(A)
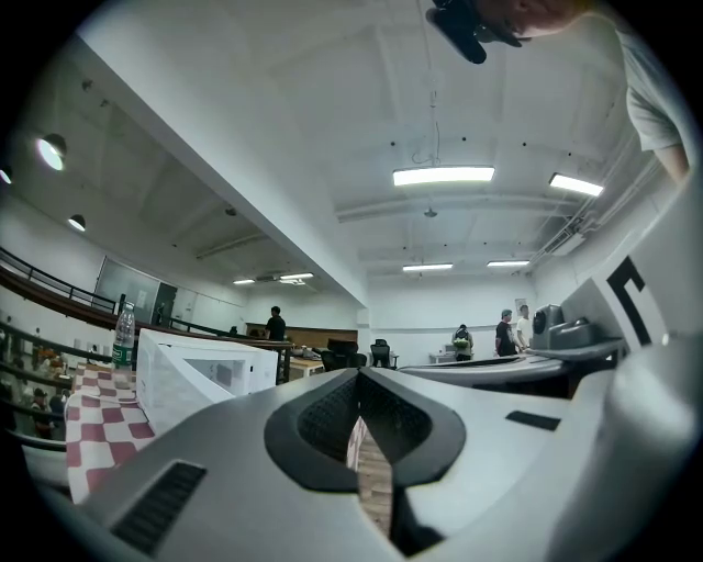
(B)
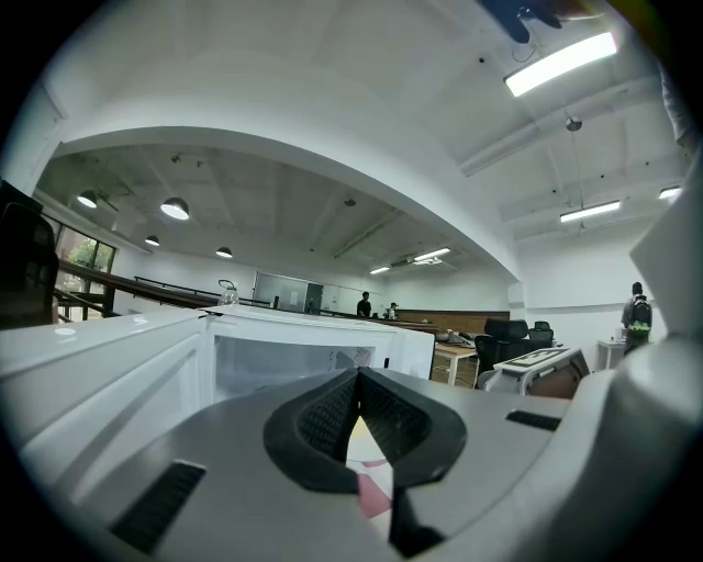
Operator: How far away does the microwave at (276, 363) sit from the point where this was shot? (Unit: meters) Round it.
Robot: About 0.4 m.
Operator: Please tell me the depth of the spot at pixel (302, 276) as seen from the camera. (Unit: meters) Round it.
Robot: About 5.1 m.
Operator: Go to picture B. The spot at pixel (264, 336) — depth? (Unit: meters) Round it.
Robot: About 0.2 m.
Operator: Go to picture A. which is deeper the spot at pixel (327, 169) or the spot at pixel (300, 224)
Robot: The spot at pixel (327, 169).
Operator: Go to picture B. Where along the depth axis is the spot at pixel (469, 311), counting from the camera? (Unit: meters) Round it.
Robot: About 3.9 m.
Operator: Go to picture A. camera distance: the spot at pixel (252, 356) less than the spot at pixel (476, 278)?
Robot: Yep.
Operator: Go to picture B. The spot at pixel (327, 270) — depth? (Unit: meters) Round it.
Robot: About 5.4 m.
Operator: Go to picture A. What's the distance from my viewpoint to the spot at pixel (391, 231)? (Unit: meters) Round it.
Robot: About 3.7 m.
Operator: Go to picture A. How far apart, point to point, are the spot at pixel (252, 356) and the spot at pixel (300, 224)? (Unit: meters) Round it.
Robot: About 1.9 m.
